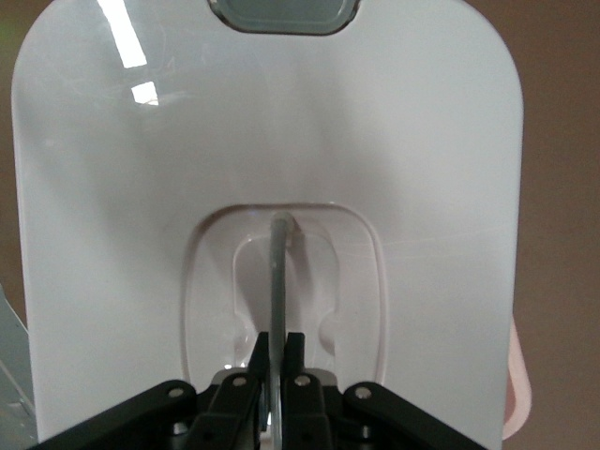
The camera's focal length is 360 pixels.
Is the spot at pixel (x=44, y=156) nearer to the point the photo was taken from than the spot at pixel (x=392, y=387)? True or false? True
Give the depth of the spot at pixel (x=340, y=305) relative to the camera. 18.4 cm
Give me the range from the camera to the spot at pixel (x=60, y=327). 17.3 cm
Find the depth of the spot at pixel (x=74, y=406). 17.9 cm
Estimate how far from the lens the spot at pixel (x=199, y=109) is. 16.4 cm
Camera-to-spot at pixel (x=430, y=46) range? 16.7 cm
